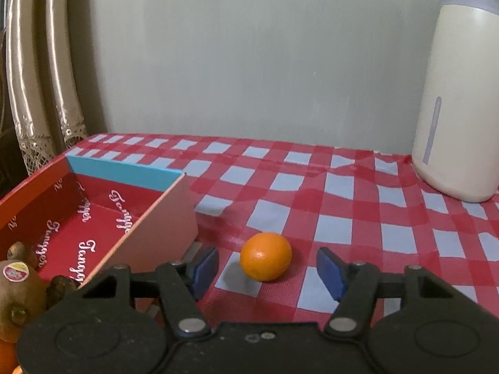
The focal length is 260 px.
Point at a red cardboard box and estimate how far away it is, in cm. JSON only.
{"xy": [161, 220], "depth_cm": 14.6}
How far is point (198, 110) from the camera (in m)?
0.420
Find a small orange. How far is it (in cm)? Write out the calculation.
Position in the image: (266, 256)
Edge pixels: (251, 278), (280, 235)
Size in pixels = sqrt((280 - 251)**2 + (278 - 235)**2) = 52 px
Physical size ~ 3.3 cm
Depth = focal length * physical size / size in pixels = 260 * 3.3 / 52 = 16.5 cm
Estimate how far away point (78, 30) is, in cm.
37.6
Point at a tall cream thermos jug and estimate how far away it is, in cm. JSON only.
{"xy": [470, 88], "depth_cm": 17.3}
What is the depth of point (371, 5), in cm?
25.6
